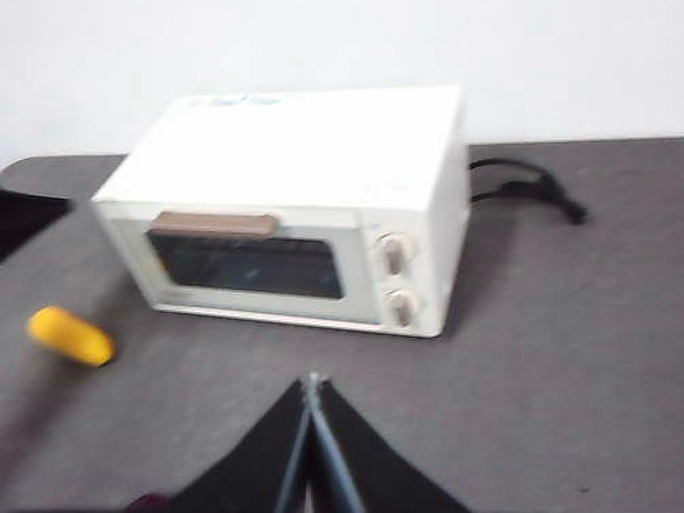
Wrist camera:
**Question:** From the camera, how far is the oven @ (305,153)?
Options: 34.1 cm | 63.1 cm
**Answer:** 63.1 cm

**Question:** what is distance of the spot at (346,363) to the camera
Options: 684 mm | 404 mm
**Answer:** 684 mm

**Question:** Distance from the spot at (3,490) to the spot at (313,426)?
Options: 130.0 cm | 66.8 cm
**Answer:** 66.8 cm

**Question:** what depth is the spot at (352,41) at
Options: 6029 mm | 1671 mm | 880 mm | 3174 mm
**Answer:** 880 mm

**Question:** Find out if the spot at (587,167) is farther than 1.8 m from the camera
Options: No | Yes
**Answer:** No

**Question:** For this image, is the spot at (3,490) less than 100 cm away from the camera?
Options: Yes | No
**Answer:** Yes

